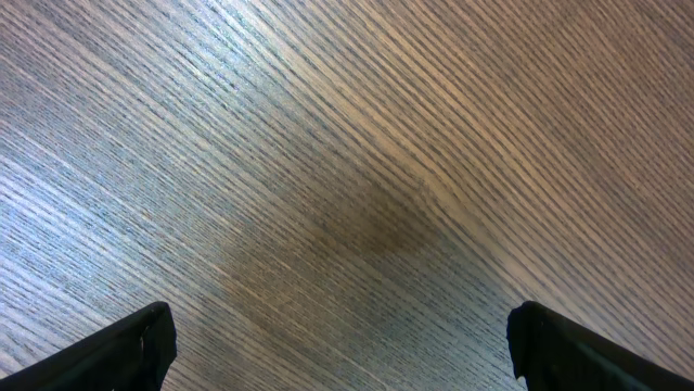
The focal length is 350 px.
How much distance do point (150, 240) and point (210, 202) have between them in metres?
0.024

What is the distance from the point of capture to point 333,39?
0.114m

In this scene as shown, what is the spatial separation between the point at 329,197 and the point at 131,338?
2.63 inches

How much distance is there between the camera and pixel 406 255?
0.124m

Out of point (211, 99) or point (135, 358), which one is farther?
point (211, 99)

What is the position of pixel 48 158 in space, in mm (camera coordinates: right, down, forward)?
(-96, -12, 111)

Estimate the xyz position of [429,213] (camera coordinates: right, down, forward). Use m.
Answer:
(0.028, 0.006, 0.123)

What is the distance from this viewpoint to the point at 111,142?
0.112 meters

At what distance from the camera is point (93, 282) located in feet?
0.382

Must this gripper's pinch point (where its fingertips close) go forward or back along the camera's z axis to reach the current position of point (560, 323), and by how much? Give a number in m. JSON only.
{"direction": "back", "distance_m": 0.017}

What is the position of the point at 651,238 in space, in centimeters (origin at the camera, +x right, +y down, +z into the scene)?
(11.3, 1.6, 13.1)

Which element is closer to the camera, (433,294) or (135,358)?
(135,358)

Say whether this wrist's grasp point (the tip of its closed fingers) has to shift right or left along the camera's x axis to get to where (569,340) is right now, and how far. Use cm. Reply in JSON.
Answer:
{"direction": "right", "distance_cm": 4.7}

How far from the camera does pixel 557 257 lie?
0.129m

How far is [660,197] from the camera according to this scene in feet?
0.423

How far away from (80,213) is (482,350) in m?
0.147

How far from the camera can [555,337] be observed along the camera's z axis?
7.8 cm

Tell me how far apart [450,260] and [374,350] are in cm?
4.3

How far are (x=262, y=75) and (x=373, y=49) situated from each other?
37 millimetres

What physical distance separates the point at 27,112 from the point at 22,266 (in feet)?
0.164

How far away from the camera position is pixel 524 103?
12.1cm

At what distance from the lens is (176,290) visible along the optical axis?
11.9 cm

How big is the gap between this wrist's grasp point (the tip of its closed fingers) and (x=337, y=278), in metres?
0.028

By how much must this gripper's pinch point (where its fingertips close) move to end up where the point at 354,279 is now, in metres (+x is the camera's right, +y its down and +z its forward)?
(0.003, -0.005, 0.028)
